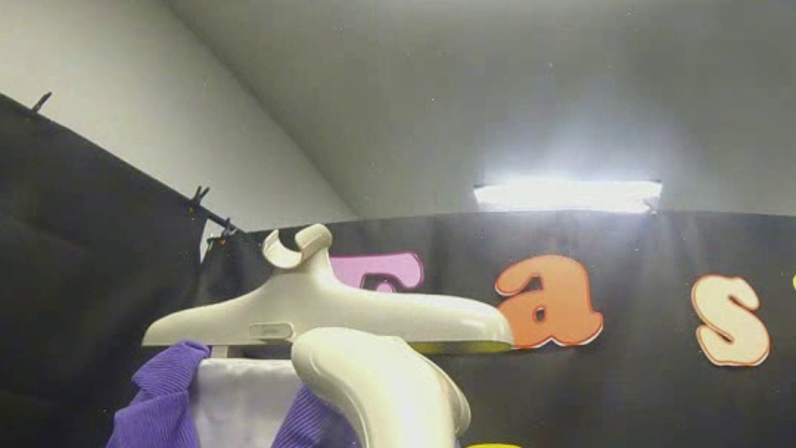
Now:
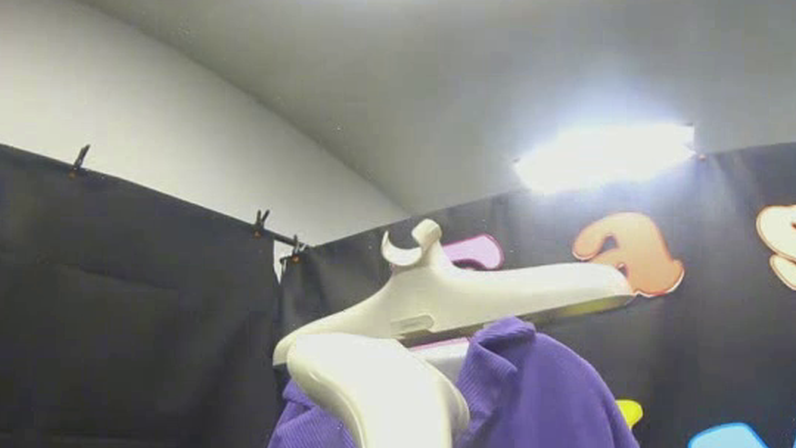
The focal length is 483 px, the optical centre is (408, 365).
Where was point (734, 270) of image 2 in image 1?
[656, 333]
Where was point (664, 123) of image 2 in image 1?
[633, 173]
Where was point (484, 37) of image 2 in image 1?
[480, 58]
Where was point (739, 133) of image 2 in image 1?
[704, 196]
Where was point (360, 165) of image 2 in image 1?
[320, 161]
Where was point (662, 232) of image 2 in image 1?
[591, 282]
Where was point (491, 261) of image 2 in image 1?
[409, 280]
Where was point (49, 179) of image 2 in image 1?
[4, 119]
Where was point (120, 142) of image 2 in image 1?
[82, 93]
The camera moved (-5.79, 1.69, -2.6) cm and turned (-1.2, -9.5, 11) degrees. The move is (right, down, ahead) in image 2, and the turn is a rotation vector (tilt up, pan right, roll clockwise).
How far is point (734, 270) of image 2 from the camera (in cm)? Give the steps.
In image 1: (656, 333)
Lens distortion: too large to triangulate
Estimated depth ≈ 83.4 cm
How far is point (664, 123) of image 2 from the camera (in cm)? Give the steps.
In image 1: (633, 173)
Lens distortion: too large to triangulate
Estimated depth ≈ 240.4 cm
